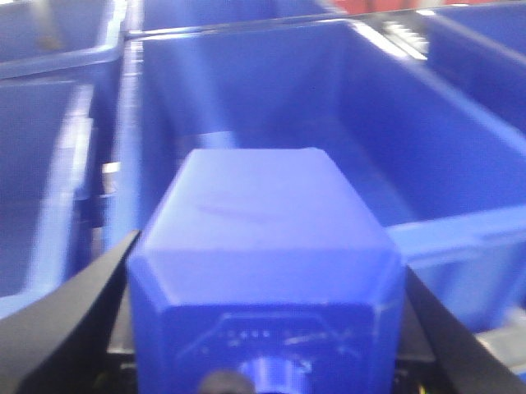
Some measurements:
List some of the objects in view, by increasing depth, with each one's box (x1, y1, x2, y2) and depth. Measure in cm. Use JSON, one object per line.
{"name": "blue plastic bin", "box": [127, 149, 405, 394], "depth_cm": 6.9}
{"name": "blue plastic bin", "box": [108, 21, 526, 330], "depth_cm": 43.3}
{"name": "blue plastic bin", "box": [0, 80, 94, 318], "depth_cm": 54.6}
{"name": "blue plastic bin", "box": [427, 2, 526, 132], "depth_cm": 56.0}

